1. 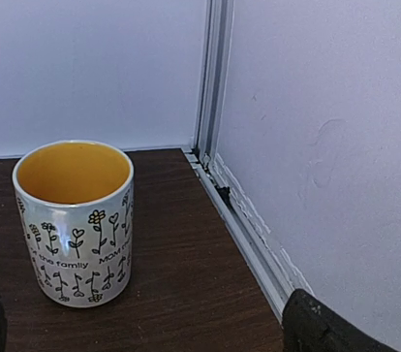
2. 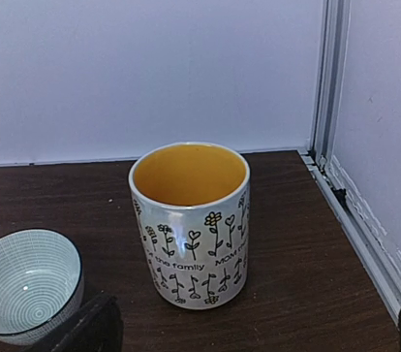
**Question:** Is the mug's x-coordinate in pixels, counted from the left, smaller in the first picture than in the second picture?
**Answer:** Yes

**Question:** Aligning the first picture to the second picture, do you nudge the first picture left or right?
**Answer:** Right

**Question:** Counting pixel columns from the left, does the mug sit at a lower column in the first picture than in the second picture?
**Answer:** Yes

